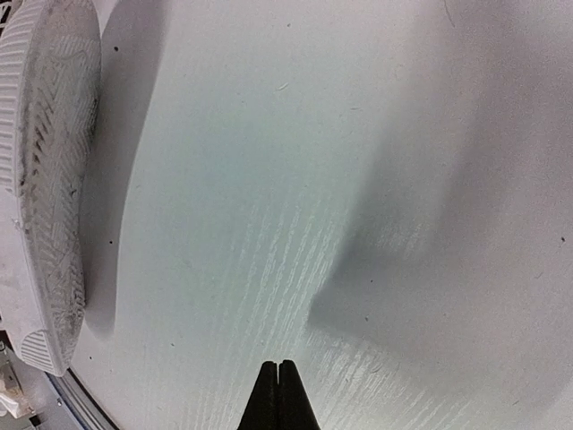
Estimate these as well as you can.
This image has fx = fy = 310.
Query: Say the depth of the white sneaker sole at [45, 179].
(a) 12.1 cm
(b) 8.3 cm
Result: (a) 12.1 cm
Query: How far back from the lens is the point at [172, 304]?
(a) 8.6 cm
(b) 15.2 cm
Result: (b) 15.2 cm
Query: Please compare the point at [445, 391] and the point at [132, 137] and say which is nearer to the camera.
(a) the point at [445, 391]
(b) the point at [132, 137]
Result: (a) the point at [445, 391]
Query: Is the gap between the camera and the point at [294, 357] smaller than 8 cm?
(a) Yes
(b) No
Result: (b) No
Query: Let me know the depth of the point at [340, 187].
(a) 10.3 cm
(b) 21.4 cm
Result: (a) 10.3 cm
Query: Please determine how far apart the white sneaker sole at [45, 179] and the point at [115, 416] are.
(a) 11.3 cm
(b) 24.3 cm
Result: (b) 24.3 cm
